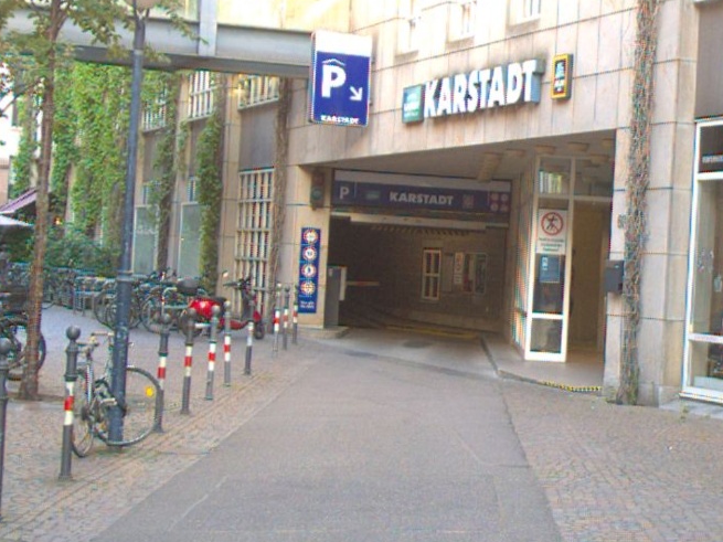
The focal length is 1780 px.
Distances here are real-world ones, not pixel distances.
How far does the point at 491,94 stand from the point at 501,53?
590 millimetres

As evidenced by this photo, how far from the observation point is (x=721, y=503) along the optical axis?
1188 centimetres

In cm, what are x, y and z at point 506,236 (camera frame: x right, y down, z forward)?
(309, -70, 3813)

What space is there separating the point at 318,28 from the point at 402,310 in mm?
12755

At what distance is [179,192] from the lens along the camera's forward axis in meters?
45.3

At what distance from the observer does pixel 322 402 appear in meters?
20.6

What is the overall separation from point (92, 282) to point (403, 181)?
1119cm

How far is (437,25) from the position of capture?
28629 mm

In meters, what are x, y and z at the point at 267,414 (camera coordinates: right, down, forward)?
(-0.98, 1.46, 19.16)

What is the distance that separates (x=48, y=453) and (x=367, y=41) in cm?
1749

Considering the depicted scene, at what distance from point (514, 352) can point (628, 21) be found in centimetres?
862

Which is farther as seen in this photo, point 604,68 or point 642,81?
point 604,68

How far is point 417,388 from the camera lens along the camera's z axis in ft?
76.0

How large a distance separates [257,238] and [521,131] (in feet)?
48.4

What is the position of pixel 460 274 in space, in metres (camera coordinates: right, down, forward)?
(2.27, 0.08, 40.52)

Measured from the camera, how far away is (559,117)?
78.9ft

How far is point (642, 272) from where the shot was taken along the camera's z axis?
70.2ft

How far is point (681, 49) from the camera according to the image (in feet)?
68.7

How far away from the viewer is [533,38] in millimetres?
24976
